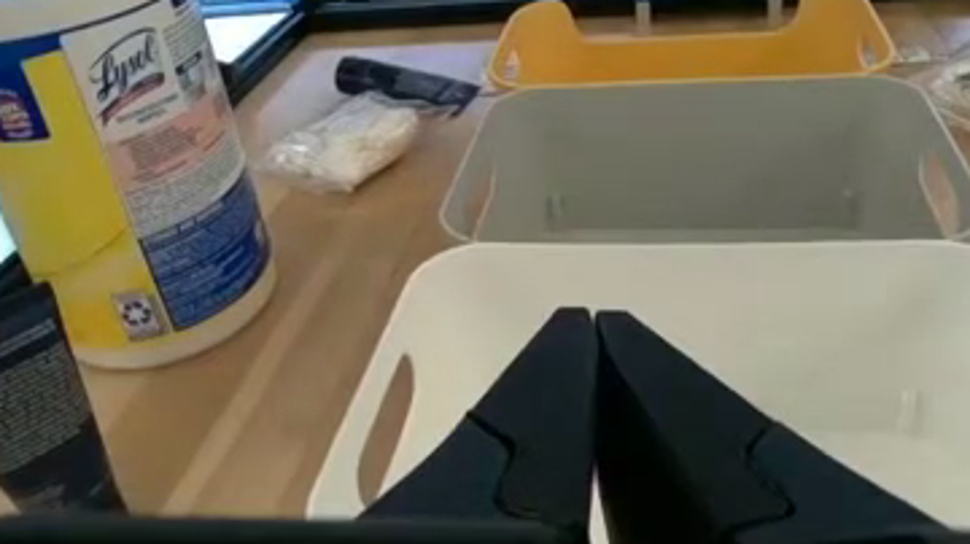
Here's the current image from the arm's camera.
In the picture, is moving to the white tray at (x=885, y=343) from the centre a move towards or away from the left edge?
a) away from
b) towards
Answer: a) away from
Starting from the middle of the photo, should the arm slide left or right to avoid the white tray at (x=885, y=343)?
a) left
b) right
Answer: a) left
